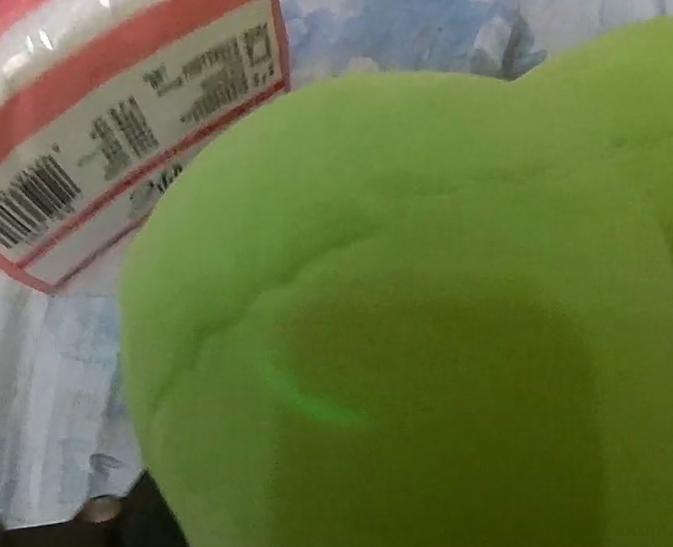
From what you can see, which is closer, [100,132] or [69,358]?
[100,132]

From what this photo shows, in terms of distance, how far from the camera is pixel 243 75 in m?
0.132

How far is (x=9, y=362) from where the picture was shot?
0.474 ft

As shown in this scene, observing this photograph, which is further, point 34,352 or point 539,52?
point 539,52

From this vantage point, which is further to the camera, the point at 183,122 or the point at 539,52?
the point at 539,52

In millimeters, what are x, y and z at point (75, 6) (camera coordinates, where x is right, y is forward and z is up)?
(-64, 89, 60)

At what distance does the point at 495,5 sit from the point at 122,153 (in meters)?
0.173

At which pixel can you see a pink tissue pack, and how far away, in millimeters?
(94, 110), 109 millimeters

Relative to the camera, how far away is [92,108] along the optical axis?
0.108 m

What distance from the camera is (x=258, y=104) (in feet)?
0.478

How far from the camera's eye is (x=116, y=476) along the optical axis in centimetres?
12.9

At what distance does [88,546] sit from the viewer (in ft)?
0.237

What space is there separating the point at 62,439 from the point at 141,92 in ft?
0.355

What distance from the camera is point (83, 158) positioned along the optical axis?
0.118 metres

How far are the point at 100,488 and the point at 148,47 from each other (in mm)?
125

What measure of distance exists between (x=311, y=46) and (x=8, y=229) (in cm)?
13.5

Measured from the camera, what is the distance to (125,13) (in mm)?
93

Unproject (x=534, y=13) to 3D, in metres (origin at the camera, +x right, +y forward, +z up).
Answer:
(0.088, 0.190, 0.123)

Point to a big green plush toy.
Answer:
(466, 355)
